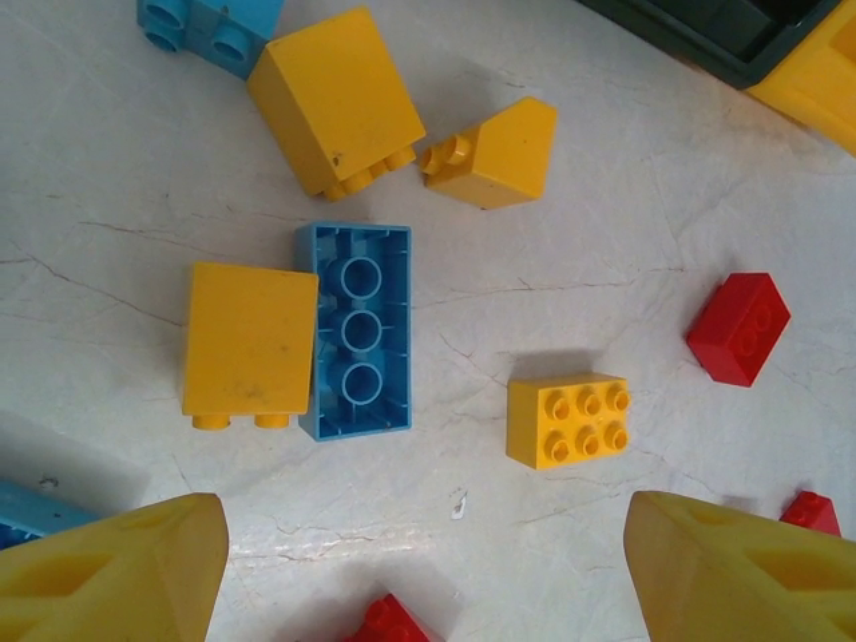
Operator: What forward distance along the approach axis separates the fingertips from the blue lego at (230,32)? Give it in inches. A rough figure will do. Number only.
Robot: 3
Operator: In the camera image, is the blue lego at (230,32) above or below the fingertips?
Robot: above
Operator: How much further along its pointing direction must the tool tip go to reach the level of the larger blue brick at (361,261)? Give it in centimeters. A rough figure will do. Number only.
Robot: 8
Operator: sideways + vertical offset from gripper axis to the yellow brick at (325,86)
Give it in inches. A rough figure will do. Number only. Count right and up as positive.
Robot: -1, 3
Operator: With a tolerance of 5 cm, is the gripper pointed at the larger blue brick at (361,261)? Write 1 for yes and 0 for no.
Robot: 1
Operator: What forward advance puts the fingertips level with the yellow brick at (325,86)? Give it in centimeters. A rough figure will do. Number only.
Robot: 9
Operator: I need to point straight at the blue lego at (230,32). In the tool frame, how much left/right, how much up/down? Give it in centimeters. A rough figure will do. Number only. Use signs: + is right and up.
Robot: -5, 8
